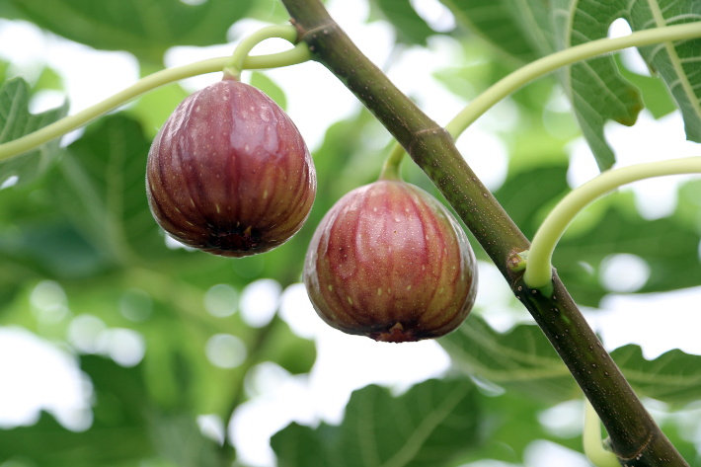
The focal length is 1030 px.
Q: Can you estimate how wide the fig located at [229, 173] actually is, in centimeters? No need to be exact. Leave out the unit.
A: 5
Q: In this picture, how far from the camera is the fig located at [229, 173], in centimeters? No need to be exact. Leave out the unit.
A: 29
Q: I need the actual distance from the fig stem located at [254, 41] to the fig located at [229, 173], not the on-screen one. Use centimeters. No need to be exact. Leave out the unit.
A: 4
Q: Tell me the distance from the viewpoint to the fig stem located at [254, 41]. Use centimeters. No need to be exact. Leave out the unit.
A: 31
